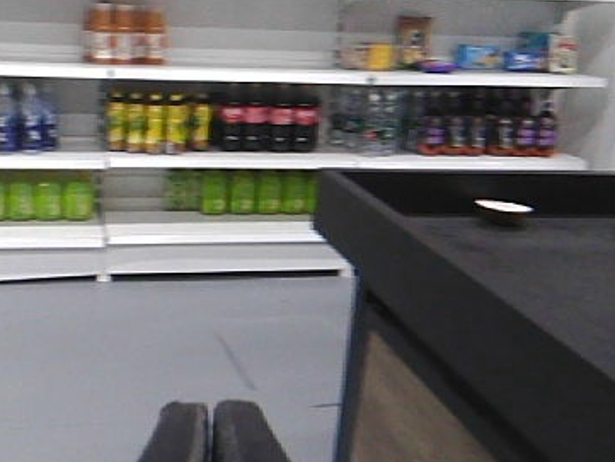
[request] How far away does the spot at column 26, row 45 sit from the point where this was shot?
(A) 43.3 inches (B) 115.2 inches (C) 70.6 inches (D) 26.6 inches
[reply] B
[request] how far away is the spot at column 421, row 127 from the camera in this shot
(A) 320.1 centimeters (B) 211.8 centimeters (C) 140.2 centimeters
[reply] A
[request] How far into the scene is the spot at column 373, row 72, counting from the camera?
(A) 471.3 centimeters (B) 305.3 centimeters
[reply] B
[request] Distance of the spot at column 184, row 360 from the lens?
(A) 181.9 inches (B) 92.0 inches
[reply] B
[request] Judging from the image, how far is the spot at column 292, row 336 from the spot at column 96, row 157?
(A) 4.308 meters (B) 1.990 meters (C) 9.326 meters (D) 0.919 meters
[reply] D
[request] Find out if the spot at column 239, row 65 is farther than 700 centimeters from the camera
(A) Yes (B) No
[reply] B
